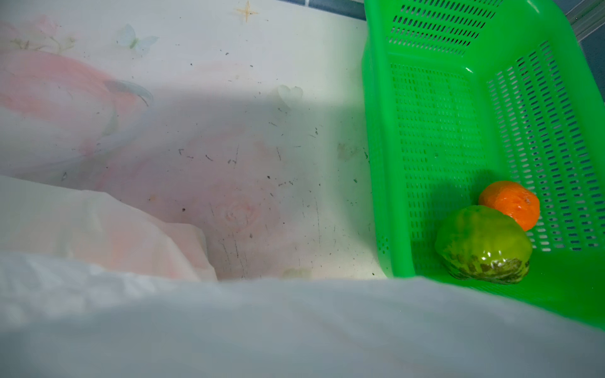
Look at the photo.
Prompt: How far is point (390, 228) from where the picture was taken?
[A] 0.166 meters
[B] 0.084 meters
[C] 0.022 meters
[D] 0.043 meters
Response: A

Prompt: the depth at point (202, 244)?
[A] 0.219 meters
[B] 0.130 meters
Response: A

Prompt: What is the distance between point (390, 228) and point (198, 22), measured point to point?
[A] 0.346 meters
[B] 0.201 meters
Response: A

